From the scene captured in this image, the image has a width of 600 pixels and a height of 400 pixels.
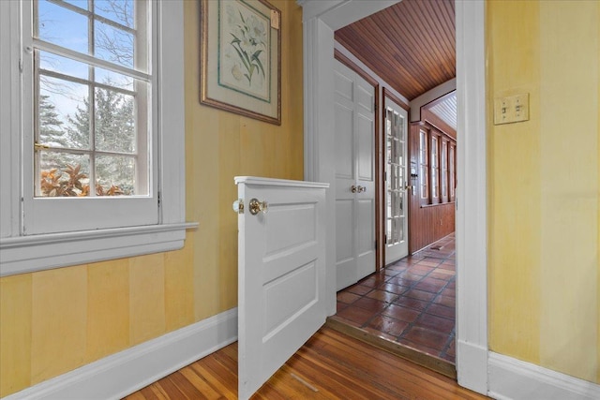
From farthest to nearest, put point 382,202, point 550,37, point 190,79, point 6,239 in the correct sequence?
point 382,202, point 190,79, point 550,37, point 6,239

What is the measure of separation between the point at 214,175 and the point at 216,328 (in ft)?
2.82

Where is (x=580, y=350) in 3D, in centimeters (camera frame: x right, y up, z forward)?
(106, -57, 102)

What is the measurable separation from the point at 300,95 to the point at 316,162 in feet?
1.68

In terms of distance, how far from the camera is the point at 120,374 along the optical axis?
117 centimetres

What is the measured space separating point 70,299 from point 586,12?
7.35 ft

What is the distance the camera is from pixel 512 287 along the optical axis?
1160 millimetres

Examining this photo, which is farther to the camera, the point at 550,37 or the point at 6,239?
the point at 550,37

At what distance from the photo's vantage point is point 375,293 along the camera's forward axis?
2.36 meters

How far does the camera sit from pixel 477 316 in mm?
1207

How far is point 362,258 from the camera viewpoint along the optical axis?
8.99ft

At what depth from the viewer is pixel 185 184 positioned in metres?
1.40

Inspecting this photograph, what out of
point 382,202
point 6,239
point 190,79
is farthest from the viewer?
point 382,202

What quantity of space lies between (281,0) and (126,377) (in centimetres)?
241

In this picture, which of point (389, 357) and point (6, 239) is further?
point (389, 357)

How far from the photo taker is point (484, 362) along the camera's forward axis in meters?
1.18

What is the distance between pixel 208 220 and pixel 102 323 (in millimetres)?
638

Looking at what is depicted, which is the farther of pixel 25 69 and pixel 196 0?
pixel 196 0

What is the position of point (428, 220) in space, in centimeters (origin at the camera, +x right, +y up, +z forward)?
(213, -34, 450)

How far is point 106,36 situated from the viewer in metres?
1.17

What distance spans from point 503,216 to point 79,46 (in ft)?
6.24

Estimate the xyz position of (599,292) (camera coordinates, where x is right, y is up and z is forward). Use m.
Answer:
(1.10, -0.34, 1.00)

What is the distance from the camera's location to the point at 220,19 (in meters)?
1.52
